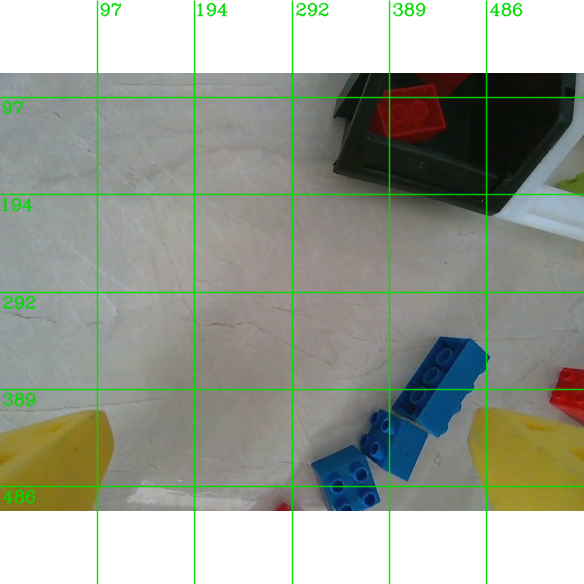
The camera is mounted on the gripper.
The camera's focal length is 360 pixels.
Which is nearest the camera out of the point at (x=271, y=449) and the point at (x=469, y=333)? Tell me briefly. The point at (x=271, y=449) is in front.
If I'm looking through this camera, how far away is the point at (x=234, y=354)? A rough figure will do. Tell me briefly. 23 cm, roughly.
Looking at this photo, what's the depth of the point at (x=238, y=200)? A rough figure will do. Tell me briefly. Roughly 24 cm.
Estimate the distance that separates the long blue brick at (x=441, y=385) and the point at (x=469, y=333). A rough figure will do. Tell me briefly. I get 6 cm.
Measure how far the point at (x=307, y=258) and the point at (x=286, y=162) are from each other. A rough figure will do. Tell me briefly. Around 7 cm.
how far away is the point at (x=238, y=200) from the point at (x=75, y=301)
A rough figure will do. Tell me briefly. approx 12 cm
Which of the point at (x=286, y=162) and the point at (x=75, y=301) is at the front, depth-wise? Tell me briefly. The nearer one is the point at (x=75, y=301).
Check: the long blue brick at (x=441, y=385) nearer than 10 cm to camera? no
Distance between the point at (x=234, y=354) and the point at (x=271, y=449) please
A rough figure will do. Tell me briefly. Looks like 7 cm.
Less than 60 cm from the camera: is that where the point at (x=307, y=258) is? yes
